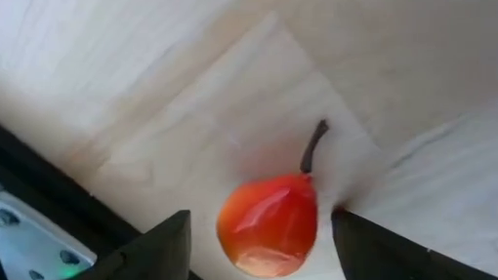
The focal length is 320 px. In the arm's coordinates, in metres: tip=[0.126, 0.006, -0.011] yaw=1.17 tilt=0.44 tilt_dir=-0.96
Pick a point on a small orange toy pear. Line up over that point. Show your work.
Small orange toy pear: pixel (268, 215)
Going straight down, the gripper lands at: (262, 220)
Error right in the image ~ 0.003 m
Error up in the image ~ 0.016 m
Image right, in the arm's axes = (cos(yaw), sin(yaw)) = (cos(1.17), sin(1.17)) = (0.390, 0.921)
Image up, in the arm's axes = (-sin(yaw), cos(yaw)) = (-0.921, 0.390)
Move = error right * image right + error up * image up = 0.003 * (0.390, 0.921) + 0.016 * (-0.921, 0.390) = (-0.014, 0.009) m
New position = tip + move = (0.126, 0.006) + (-0.014, 0.009) = (0.112, 0.015) m
Length of the move = sqrt((-0.014)**2 + 0.009**2) = 0.017 m
Already lined up (within 0.02 m)? 0.017 < 0.02, so yes
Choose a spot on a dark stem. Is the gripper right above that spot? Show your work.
Dark stem: pixel (322, 128)
Going straight down, the gripper lands at: (262, 220)
Error right in the image ~ 0.014 m
Error up in the image ~ 0.042 m
Image right, in the arm's axes = (cos(yaw), sin(yaw)) = (cos(1.17), sin(1.17)) = (0.390, 0.921)
Image up, in the arm's axes = (-sin(yaw), cos(yaw)) = (-0.921, 0.390)
Move = error right * image right + error up * image up = 0.014 * (0.390, 0.921) + 0.042 * (-0.921, 0.390) = (-0.033, 0.029) m
New position = tip + move = (0.126, 0.006) + (-0.033, 0.029) = (0.093, 0.035) m
Length of the move = sqrt((-0.033)**2 + 0.029**2) = 0.044 m
Lined up (within 0.02 m)? 0.044 >= 0.02, so no
